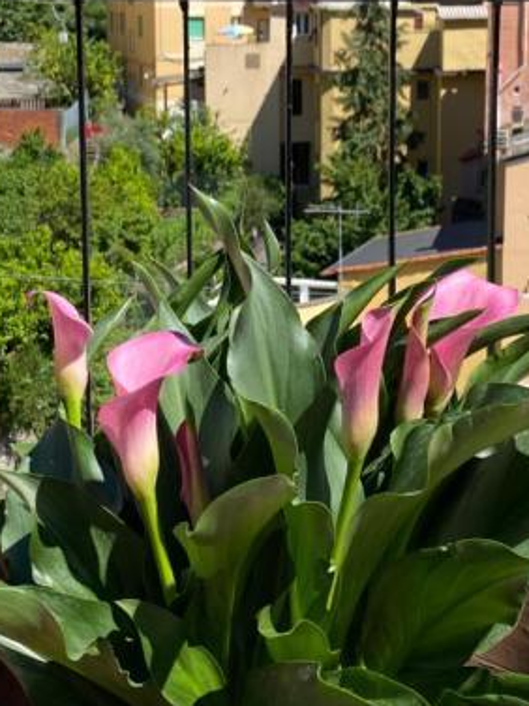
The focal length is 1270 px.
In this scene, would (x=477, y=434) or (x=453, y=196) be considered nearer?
(x=477, y=434)

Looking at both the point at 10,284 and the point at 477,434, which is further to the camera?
the point at 10,284

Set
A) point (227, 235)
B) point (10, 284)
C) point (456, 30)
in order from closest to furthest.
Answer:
point (227, 235) < point (10, 284) < point (456, 30)

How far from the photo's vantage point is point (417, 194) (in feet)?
80.4

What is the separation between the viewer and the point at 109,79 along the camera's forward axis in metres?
22.6

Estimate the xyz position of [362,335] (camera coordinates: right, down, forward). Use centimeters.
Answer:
(8, -1, 101)

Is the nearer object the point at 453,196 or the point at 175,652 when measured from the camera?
the point at 175,652

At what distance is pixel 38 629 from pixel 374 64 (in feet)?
82.3

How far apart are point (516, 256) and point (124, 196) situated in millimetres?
7712

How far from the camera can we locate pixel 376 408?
0.96 meters

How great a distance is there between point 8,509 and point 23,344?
17.0 meters

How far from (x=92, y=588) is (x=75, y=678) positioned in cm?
7

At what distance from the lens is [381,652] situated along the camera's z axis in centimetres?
102

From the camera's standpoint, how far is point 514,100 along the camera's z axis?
15.1 m

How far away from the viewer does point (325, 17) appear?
25.8 meters

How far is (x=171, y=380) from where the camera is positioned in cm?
101

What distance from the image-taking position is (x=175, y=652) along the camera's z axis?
3.13 ft

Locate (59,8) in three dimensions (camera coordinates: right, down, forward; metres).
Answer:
(-5.51, -9.18, 33.04)

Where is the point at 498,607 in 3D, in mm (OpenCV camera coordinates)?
(172, 185, 975)

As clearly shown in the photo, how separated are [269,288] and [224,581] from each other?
232 mm

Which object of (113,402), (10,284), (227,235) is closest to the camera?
(113,402)

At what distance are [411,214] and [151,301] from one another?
23269 mm

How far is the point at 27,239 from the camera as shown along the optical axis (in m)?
18.7
